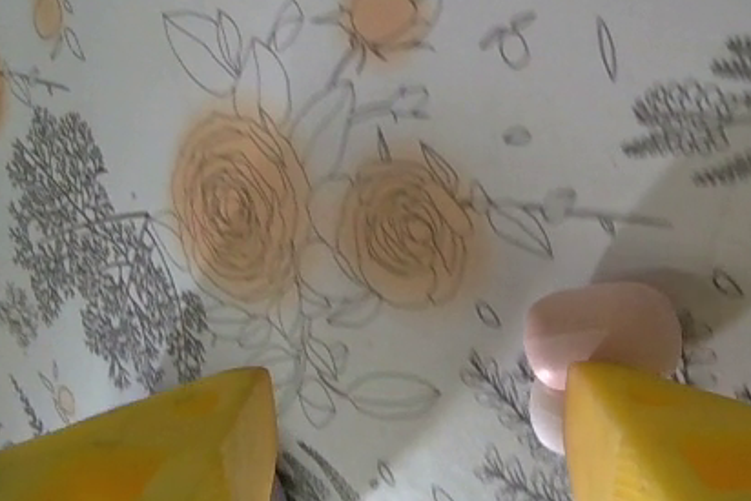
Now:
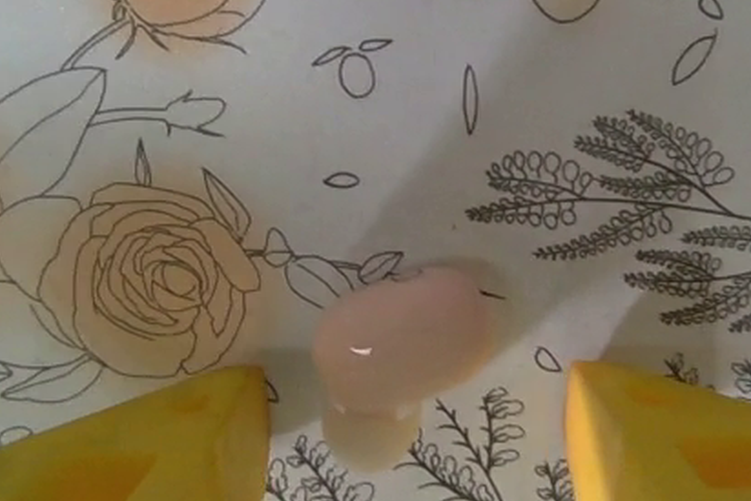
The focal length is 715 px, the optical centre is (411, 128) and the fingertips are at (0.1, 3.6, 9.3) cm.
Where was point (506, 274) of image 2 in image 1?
[670, 203]
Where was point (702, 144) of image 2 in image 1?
out of view
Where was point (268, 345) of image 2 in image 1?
[485, 277]
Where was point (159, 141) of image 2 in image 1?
[390, 127]
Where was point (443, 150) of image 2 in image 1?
[593, 97]
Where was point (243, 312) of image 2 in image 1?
[464, 252]
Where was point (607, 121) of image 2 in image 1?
[741, 41]
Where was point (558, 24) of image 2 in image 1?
out of view
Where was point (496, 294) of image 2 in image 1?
[663, 223]
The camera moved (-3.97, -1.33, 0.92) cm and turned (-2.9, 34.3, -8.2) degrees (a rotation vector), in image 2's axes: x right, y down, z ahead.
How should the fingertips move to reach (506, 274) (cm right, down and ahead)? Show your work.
Same point in image 1: (670, 203)
Lens distortion: small
Without the rotation = (670, 203) rotated by (2.9, -34.3, 8.2) degrees = (218, 168)
Shift in x = 218 - 506 = -288 px
Pixels from centre = 218 - 411 = -193 px
Depth = (focal length * move right - pixels from centre * move ahead) / shift = (715 * (-3.97) - (-193) * 0.92) / (-288) = (-2838.55 - (-177.56)) / (-288) = -2660.99 / (-288) = 9.2 cm
Right of the camera = (x - centre x) * depth / focal length = (506 - 411) * 9.2 / 715 = 1.2 cm
Down from the camera = (y - centre y) * depth / focal length = (274 - 128) * 9.2 / 715 = 1.9 cm
Offset = (right, down, depth) - fingertips = (1.2, 1.9, 9.2) - (0.1, 3.6, 9.3) = (1.1, -1.7, -0.1) cm
Between the fingers? maybe
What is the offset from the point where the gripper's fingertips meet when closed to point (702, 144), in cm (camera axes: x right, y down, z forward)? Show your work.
Same point in image 1: out of view, so can't triangulate
Depth: about 9.1 cm
Right of the camera = (x - centre x) * depth / focal length = (702 - 411) * 9.1 / 715 = 3.7 cm
Down from the camera = (y - centre y) * depth / focal length = (144 - 128) * 9.1 / 715 = 0.2 cm
Offset = (right, down, depth) - fingertips = (3.7, 0.2, 9.1) - (0.1, 3.6, 9.3) = (3.6, -3.4, -0.2) cm
Between the fingers? no
